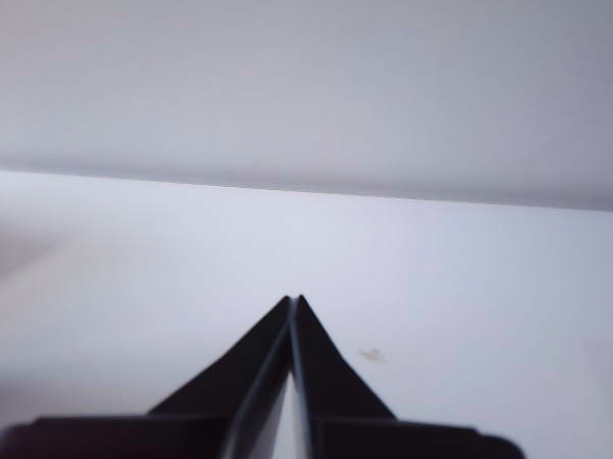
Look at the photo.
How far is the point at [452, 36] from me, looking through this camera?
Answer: 44.8 centimeters from the camera.
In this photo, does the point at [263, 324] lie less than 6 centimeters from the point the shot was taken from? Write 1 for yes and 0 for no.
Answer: 0
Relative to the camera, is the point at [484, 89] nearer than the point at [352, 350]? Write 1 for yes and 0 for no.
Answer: 0
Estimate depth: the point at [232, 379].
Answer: About 9.3 centimeters.
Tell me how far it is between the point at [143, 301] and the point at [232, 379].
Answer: approx 32.5 centimeters
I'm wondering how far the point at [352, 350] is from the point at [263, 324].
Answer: My estimate is 22.5 centimeters.
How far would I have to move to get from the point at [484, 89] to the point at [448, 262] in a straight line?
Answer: 19.0 centimeters
